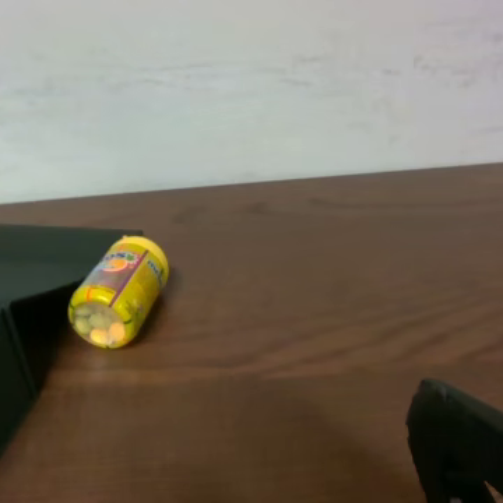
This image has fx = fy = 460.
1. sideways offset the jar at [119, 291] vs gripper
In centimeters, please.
5 centimeters to the left
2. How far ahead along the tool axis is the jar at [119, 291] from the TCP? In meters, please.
0.22 meters
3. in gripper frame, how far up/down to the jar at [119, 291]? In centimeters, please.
9 centimeters down
